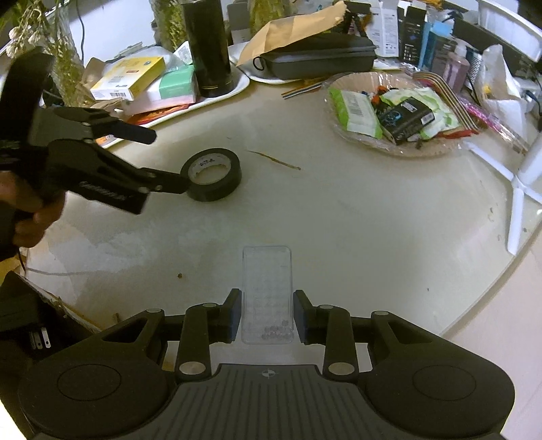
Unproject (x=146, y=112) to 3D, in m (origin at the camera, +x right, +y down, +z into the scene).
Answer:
(-0.221, -0.224, 0.384)

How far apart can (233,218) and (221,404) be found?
9.08 inches

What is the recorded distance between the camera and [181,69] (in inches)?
14.34

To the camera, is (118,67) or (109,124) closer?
(109,124)

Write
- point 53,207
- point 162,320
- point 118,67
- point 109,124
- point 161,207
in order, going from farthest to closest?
point 118,67
point 161,207
point 109,124
point 53,207
point 162,320

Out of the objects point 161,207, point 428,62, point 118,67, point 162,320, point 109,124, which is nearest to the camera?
point 162,320

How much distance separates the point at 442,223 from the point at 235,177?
0.805 feet

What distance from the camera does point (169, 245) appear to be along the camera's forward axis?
10.04 inches

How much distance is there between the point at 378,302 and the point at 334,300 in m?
0.042

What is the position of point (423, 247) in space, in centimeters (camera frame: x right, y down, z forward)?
(16.3, 1.3, 23.1)

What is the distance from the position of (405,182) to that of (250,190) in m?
0.190

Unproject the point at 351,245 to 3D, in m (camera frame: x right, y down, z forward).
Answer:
(0.081, 0.010, 0.240)

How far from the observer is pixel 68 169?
12.2 cm

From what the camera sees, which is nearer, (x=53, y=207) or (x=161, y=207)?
(x=53, y=207)

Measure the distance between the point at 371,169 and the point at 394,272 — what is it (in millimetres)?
135

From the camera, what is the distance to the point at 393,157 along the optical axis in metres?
0.297

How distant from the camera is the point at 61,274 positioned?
24.7cm

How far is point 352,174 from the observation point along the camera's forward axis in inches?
11.26

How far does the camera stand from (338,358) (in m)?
0.061

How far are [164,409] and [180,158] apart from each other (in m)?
0.333

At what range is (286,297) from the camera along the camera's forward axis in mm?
148

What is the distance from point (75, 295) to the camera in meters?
0.231

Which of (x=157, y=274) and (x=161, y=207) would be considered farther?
(x=161, y=207)
